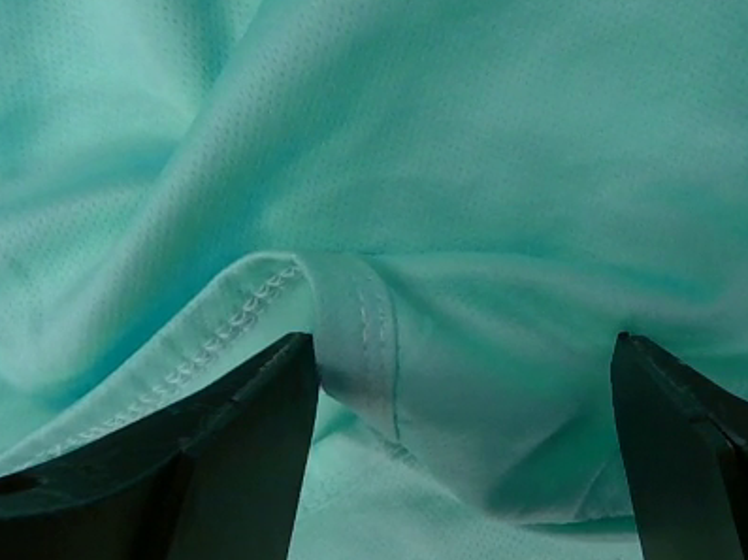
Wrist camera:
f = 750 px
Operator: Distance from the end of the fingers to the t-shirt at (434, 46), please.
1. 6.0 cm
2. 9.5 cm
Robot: 1. 6.0 cm
